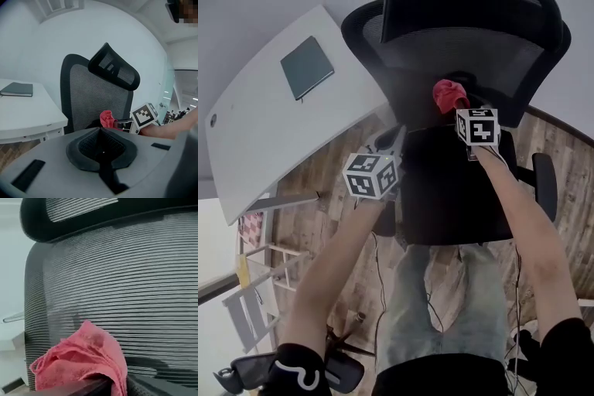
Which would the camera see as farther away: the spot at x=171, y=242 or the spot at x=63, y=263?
spot at x=63, y=263

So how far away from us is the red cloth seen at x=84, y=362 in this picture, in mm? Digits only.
106

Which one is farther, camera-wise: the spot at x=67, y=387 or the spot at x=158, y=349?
spot at x=158, y=349

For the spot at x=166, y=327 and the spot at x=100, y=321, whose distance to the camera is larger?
spot at x=100, y=321

